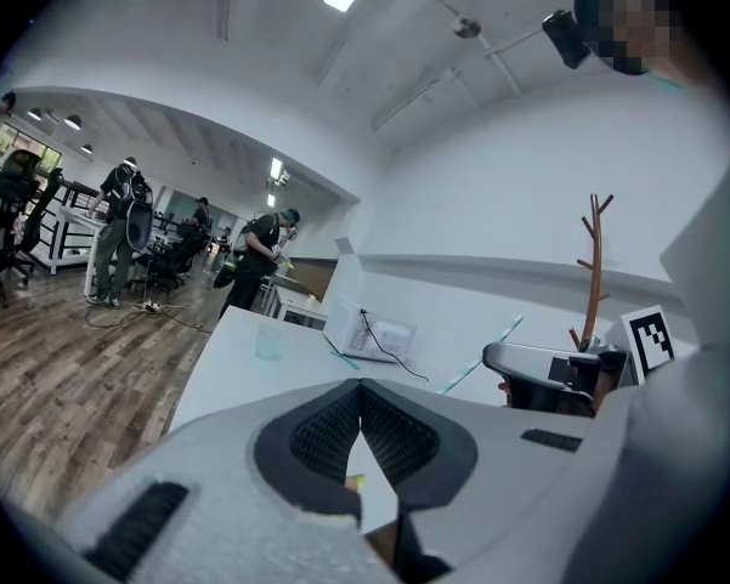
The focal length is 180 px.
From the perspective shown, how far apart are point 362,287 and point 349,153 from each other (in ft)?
5.354

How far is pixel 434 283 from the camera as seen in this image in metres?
1.309

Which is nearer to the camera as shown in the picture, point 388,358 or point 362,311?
point 362,311

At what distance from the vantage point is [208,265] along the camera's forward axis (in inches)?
177.55

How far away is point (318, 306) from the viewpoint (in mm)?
2102

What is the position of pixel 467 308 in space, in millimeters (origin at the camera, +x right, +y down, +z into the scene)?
(628, 105, 1052)

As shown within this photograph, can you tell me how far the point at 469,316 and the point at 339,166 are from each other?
2033 mm

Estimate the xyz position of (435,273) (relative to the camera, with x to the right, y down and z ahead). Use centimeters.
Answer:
(52.7, -13.6, 132.6)

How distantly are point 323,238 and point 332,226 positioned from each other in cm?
31.3

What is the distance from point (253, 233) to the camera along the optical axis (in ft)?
5.165

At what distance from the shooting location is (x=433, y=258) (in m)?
1.271

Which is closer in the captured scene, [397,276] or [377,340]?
[377,340]

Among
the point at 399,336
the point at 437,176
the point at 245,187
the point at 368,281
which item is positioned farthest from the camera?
the point at 245,187

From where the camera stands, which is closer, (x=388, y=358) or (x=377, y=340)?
(x=377, y=340)

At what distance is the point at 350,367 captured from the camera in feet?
2.498

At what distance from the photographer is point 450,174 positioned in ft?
4.302

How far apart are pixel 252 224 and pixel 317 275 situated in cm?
214.2

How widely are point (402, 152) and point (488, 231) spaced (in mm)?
1909

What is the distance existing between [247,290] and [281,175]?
298.5 cm

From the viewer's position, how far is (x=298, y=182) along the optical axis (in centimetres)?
342.5

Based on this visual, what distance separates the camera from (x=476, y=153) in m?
1.130

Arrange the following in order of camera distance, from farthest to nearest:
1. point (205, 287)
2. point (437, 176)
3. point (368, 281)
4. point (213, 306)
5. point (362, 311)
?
point (205, 287) → point (213, 306) → point (368, 281) → point (437, 176) → point (362, 311)

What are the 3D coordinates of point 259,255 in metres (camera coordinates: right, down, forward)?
(-1.054, -0.367, 1.657)
